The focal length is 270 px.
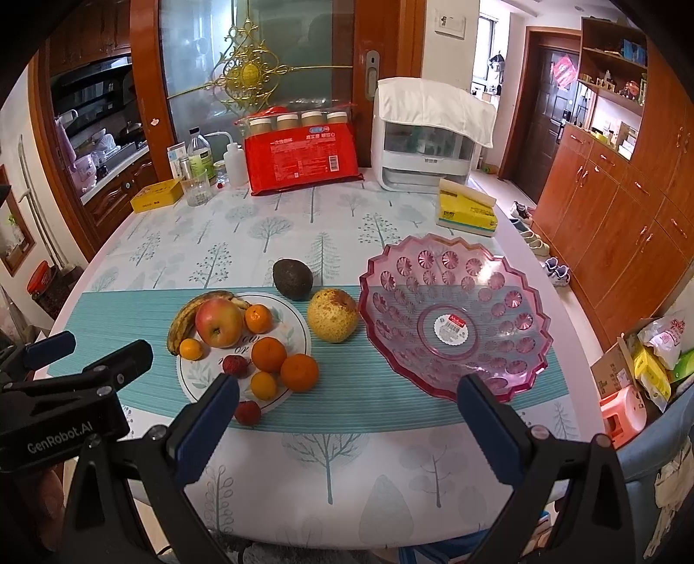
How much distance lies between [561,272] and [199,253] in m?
2.08

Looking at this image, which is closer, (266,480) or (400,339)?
(266,480)

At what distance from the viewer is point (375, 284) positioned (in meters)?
0.35

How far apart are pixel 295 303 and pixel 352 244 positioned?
16.9 centimetres

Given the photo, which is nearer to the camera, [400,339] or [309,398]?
[309,398]

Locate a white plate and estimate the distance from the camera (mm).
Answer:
(200,377), 312 mm

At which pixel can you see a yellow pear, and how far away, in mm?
(332, 315), 319 mm

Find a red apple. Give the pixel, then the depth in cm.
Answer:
(217, 322), 31.3 cm

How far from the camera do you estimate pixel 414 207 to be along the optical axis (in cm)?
59.4

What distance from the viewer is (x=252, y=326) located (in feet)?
1.13

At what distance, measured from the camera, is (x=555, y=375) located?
1.014 ft

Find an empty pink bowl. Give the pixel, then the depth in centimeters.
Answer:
[456,316], 38.2 centimeters

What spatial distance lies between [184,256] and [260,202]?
23.7 centimetres

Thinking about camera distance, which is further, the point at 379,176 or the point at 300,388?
the point at 379,176

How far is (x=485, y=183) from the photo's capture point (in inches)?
98.38

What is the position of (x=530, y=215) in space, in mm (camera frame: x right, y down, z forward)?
(1696, -769, 1946)

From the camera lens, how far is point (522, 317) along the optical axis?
13.10 inches

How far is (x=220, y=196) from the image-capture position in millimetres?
640

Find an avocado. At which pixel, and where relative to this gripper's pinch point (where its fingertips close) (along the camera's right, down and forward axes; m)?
(292, 279), offset (-0.079, -0.065, 0.245)

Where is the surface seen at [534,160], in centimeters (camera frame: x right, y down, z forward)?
(213.0, -157.4, 215.9)

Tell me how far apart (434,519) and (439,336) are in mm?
248

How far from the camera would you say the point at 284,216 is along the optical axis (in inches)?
21.96
